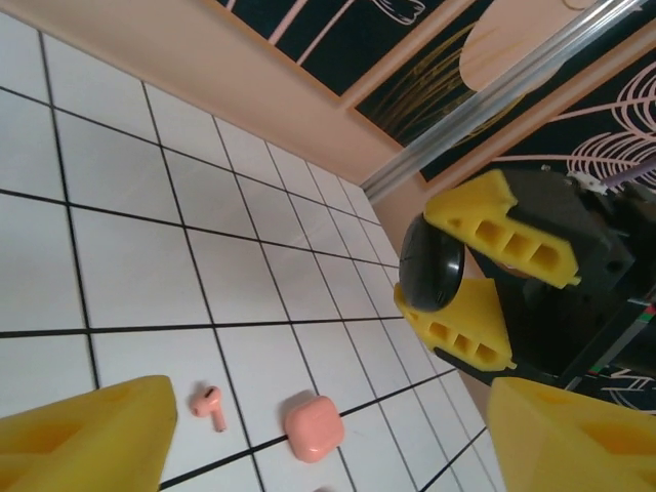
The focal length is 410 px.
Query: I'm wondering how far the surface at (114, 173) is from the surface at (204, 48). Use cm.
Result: 22.7 cm
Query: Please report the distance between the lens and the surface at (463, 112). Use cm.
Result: 79.9 cm
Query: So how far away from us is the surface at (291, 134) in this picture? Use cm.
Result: 67.5 cm
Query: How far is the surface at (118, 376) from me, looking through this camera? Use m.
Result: 0.252 m
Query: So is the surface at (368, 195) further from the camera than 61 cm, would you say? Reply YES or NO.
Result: YES
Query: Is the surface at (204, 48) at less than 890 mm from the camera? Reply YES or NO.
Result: YES
